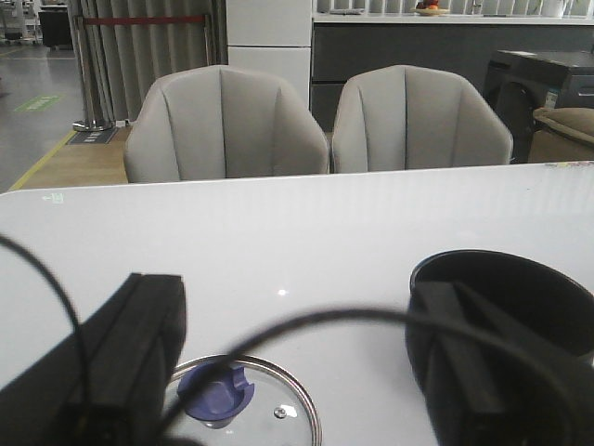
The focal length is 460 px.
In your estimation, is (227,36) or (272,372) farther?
(227,36)

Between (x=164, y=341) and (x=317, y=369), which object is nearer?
(x=164, y=341)

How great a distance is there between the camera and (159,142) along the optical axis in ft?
3.41

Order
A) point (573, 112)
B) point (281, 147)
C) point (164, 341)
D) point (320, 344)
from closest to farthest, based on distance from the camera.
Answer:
point (164, 341)
point (320, 344)
point (281, 147)
point (573, 112)

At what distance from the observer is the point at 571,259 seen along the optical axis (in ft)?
2.18

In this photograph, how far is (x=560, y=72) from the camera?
1.83m

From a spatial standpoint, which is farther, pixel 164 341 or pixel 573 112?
pixel 573 112

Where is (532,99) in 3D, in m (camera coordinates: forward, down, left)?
(1.960, -0.441, -0.996)

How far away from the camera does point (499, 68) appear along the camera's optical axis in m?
2.19

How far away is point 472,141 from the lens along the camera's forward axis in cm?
119.5

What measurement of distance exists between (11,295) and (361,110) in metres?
0.88

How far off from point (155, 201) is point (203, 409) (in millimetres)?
509

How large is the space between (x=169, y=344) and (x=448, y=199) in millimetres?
785

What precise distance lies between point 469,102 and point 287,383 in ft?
3.24

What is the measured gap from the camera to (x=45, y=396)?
91mm

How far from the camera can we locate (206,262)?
0.64 meters

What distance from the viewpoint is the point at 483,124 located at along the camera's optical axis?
117.8 cm

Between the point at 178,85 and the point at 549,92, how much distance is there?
5.039 feet

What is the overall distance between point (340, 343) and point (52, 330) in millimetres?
316

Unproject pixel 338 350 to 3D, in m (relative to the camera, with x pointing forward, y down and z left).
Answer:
(0.485, 0.155, -0.043)

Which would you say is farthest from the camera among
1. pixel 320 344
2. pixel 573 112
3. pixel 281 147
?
pixel 573 112

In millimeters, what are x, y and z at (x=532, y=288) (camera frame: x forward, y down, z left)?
(480, 88, -244)

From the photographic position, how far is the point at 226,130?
114.6cm
